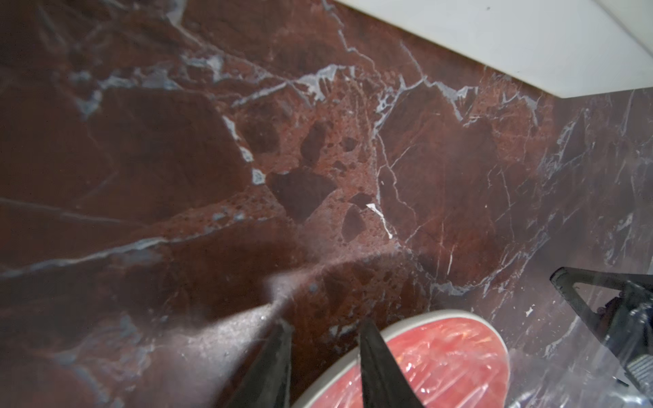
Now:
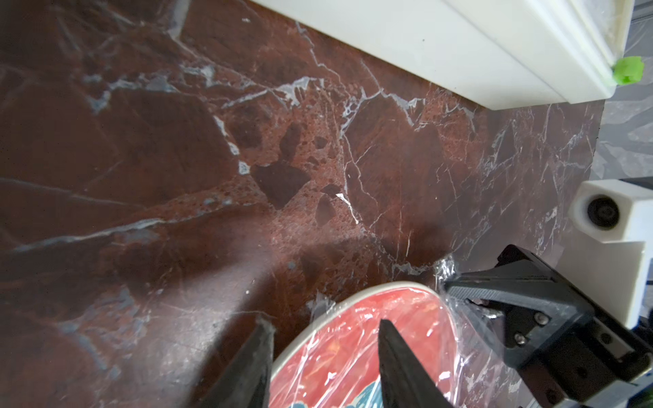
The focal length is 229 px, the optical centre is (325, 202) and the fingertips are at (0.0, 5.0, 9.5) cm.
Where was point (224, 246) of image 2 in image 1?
[236, 267]
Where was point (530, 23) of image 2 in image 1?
out of view
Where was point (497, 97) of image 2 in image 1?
[570, 82]
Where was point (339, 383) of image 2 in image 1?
out of view
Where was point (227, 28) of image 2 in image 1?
[237, 8]
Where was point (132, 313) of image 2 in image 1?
[134, 342]
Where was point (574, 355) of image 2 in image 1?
out of view
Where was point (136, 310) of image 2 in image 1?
[139, 339]
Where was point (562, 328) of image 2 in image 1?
out of view
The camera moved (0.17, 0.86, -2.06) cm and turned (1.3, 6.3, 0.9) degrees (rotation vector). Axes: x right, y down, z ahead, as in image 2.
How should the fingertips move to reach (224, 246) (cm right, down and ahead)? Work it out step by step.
Match in image 1: (236, 267)
Lens distortion: small
Without the rotation = (236, 267) rotated by (-1.3, -6.3, -0.9) degrees = (206, 278)
Shift in y = 278 - 246 = 32 px
Pixels from centre = 278 - 202 = 76 px
Depth = (focal length × move down - pixels from centre × move ahead) / shift = (229 × 0.86 - 76 × (-2.06)) / 32 = (196.94 - (-156.56)) / 32 = 353.5 / 32 = 11.0 cm
Right of the camera = (x - centre x) × depth / focal length = (224 - 325) × 11.0 / 229 = -4.9 cm
Down from the camera = (y - centre y) × depth / focal length = (246 - 202) × 11.0 / 229 = 2.1 cm
From the fingertips = (right, down, depth) - fingertips = (-4.9, 2.1, 11.0) - (0.0, 5.0, 9.5) = (-4.9, -2.9, 1.5) cm
If I closed now, would that point be between the fingertips? no
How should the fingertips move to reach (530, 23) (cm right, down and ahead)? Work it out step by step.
Match in image 1: out of view, so can't triangulate
Depth by eye ≈ 9.6 cm
Right of the camera ≈ 8.6 cm
Down from the camera ≈ -7.0 cm
From the fingertips = (right, down, depth) - fingertips = (8.6, -7.0, 9.6) - (0.0, 5.0, 9.5) = (8.6, -12.0, 0.1) cm
If I closed now, would that point be between the fingertips? no
